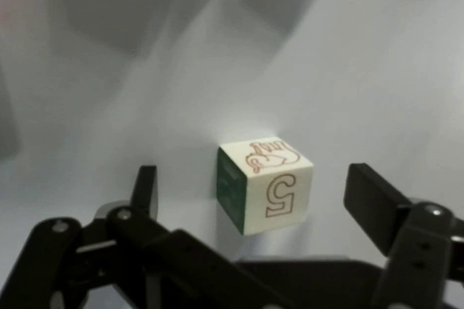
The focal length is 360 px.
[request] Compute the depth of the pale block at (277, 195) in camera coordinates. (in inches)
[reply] 5.8 inches.
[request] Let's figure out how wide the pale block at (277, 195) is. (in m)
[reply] 0.045 meters.
